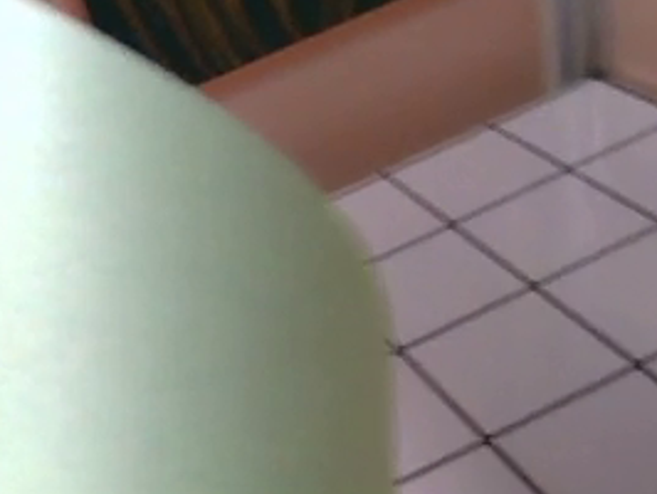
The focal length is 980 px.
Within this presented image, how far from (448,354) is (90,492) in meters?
0.589

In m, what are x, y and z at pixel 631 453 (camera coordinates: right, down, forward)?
(0.159, 0.111, 0.539)

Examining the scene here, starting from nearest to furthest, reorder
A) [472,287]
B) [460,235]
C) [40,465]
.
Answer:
[40,465]
[472,287]
[460,235]

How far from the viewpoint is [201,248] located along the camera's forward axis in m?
0.056

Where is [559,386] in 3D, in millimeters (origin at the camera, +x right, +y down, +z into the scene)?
(133, 83, 592)

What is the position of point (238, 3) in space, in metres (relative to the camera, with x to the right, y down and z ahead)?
(-0.071, -0.184, 0.775)

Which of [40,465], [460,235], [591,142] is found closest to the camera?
[40,465]

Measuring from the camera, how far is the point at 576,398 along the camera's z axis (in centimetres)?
57.9

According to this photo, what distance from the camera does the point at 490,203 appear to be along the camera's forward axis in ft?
2.505

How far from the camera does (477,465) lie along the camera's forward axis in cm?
55.0

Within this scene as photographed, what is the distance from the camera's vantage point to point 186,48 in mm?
769

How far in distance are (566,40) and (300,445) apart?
2.947ft

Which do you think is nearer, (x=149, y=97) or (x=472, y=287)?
(x=149, y=97)

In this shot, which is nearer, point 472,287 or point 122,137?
point 122,137

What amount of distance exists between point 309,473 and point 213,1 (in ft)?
2.431

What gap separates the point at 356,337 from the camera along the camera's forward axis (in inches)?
2.40

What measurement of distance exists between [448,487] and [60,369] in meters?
0.509

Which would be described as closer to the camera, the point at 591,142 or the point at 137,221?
the point at 137,221

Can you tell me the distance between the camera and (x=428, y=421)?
23.13 inches

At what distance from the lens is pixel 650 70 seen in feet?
2.847

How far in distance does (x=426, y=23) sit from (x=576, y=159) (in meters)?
0.174

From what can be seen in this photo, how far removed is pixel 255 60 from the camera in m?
0.799
